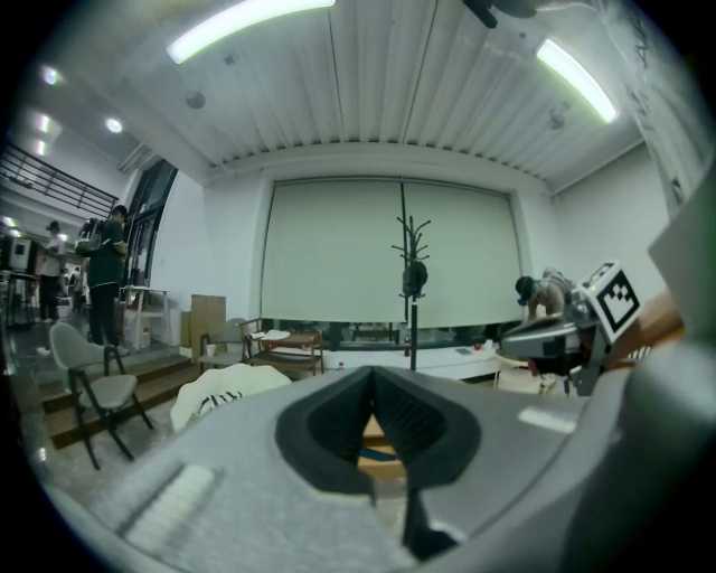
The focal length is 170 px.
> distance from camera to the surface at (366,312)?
1.88m
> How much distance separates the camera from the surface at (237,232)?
1.76m
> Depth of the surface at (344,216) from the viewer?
1.99m
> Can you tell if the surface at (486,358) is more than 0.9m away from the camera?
Yes
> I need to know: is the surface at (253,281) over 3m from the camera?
No
